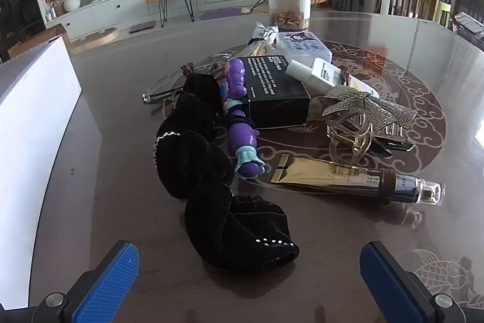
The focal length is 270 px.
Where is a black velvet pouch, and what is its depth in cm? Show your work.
Pixel: (237, 233)
Opposite edges: (184, 213), (298, 253)
Size in pixels = sqrt((298 - 184)^2 + (253 - 213)^2) = 121 px
Actual size: about 7.5 cm
Distance = focal length * actual size / size in pixels = 270 * 7.5 / 121 = 16.7 cm
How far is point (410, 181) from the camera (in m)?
0.187
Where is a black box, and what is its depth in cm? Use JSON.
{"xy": [278, 100], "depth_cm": 26.3}
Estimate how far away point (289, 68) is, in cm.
28.1
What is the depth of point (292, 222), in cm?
21.4
